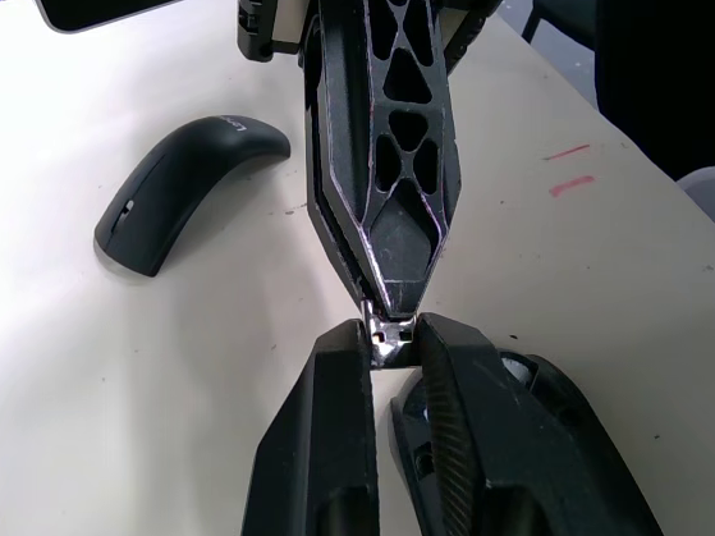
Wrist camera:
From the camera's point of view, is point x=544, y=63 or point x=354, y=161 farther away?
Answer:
point x=544, y=63
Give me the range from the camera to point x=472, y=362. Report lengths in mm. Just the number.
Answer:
77
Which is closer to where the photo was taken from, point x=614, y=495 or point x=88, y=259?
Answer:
point x=614, y=495
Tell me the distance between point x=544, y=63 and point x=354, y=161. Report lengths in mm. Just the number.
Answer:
233
